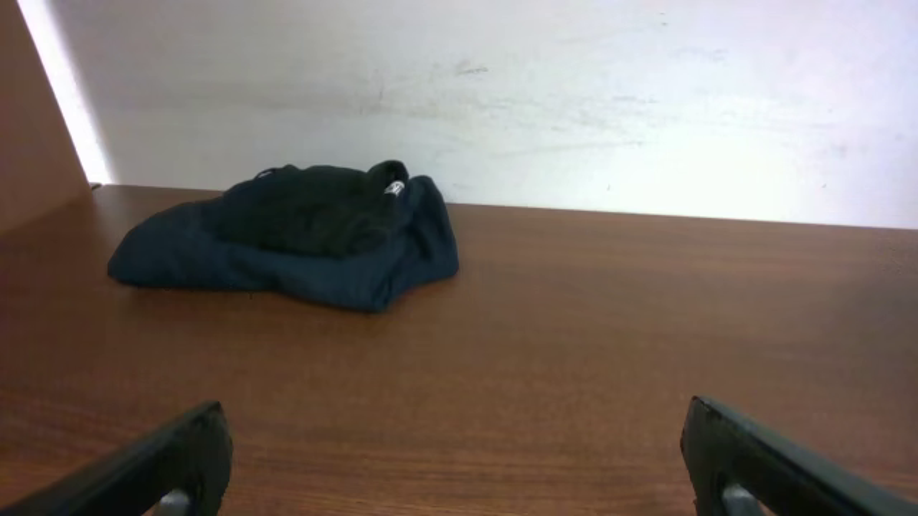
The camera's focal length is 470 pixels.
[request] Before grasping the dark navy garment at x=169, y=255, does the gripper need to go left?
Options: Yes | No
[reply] Yes
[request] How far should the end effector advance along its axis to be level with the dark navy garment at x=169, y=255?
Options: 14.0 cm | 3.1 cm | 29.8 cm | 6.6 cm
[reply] 29.8 cm
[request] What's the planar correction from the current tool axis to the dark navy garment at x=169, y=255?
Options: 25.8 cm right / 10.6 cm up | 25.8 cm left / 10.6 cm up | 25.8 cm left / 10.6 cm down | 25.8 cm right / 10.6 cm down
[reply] 25.8 cm left / 10.6 cm down
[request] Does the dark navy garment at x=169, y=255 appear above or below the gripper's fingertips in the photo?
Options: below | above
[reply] above
